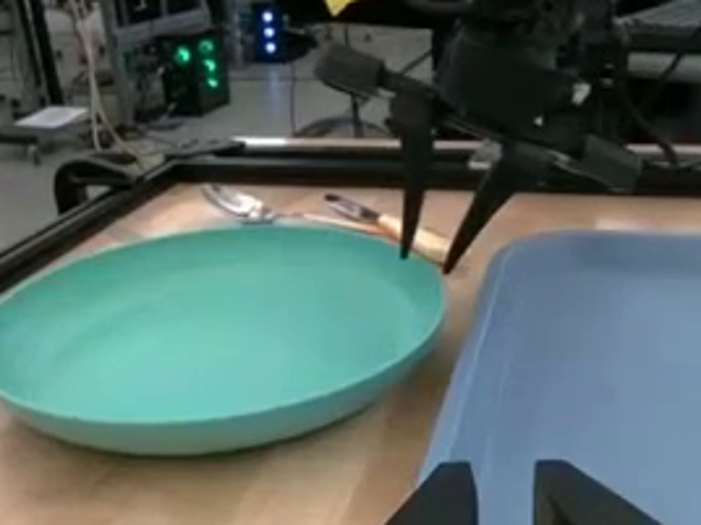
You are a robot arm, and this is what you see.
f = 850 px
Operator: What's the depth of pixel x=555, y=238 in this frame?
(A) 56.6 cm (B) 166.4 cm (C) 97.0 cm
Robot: A
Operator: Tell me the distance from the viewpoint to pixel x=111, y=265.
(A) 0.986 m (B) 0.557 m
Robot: B
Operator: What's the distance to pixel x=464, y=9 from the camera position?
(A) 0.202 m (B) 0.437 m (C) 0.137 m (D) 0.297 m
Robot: B
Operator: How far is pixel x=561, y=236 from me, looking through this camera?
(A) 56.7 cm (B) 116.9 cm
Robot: A
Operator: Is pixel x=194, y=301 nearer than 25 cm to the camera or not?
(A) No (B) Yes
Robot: A
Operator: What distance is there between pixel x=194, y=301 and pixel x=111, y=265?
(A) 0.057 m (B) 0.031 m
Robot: A
